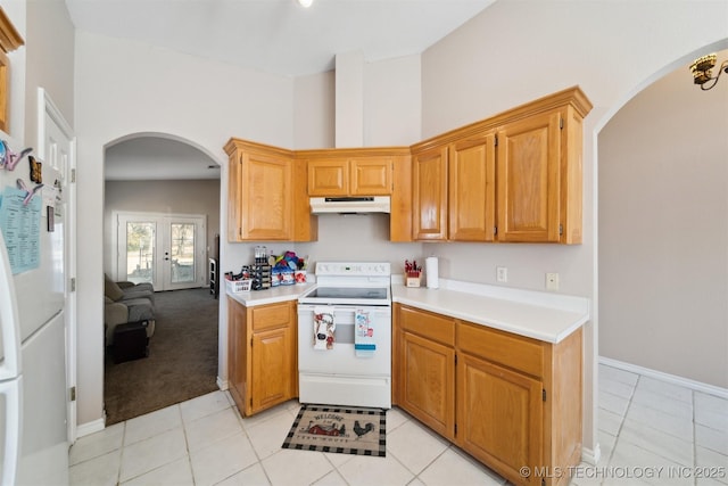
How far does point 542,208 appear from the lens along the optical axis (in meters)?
1.68

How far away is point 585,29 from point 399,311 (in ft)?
7.33

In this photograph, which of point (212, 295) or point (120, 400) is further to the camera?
point (212, 295)

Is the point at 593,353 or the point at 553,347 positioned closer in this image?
the point at 553,347

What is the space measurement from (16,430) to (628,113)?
4539 mm

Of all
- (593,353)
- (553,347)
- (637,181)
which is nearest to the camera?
(553,347)

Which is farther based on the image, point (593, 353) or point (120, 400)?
point (120, 400)

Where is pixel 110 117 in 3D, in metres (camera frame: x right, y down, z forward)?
(-2.03, -1.00, 2.23)

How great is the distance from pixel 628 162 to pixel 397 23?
2675 millimetres

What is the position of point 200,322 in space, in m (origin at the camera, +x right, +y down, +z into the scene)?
(-2.78, 1.36, 4.75)

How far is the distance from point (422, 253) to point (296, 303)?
1.31 metres

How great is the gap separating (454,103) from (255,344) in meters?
2.65

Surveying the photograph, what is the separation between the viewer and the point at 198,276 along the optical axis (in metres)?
7.72

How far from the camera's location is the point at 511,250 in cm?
211

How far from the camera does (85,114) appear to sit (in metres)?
2.16

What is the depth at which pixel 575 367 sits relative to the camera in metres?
1.65

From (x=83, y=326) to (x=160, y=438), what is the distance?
103 centimetres

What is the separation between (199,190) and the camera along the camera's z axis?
7.57 metres

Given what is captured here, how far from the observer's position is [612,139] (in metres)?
2.95

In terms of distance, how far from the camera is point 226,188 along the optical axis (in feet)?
8.80

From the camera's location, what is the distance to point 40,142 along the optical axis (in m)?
1.53

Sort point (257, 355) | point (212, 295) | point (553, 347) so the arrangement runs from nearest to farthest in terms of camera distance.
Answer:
point (553, 347) → point (257, 355) → point (212, 295)

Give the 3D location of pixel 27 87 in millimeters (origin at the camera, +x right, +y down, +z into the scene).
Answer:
(-1693, -785, 1404)
